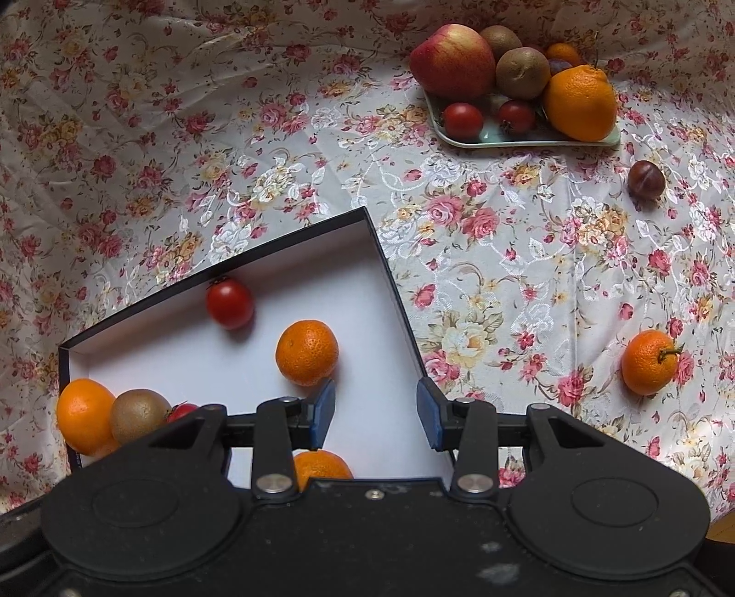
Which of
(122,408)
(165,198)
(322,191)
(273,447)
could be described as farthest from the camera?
(165,198)

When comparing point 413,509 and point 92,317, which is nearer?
point 413,509

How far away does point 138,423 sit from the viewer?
7.47 inches

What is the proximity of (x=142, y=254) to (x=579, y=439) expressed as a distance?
1.242 ft

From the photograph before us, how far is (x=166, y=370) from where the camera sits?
0.24 metres

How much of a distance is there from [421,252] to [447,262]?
0.02 meters

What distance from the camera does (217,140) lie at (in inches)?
11.69

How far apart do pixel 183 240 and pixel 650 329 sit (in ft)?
1.33

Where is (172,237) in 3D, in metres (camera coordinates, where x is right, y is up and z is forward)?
(-0.202, 0.064, 0.290)

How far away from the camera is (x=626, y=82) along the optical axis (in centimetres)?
26.2

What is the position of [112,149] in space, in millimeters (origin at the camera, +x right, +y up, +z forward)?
(-266, 153, 242)

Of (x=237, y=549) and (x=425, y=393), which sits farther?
(x=425, y=393)

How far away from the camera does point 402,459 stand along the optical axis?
20.0 cm

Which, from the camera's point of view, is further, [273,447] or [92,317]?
[92,317]

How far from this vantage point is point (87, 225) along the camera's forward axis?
0.26 meters

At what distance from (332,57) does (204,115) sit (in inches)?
5.71

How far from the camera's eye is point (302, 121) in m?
0.30

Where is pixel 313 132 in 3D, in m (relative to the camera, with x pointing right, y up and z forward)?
(-0.061, 0.161, 0.295)

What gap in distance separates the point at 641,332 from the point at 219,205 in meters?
0.36

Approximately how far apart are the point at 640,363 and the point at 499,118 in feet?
0.72

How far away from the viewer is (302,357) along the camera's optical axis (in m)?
0.20

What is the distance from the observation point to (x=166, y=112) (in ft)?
0.84

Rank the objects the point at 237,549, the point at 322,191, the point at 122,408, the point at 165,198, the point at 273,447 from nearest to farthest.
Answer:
the point at 237,549
the point at 273,447
the point at 122,408
the point at 322,191
the point at 165,198
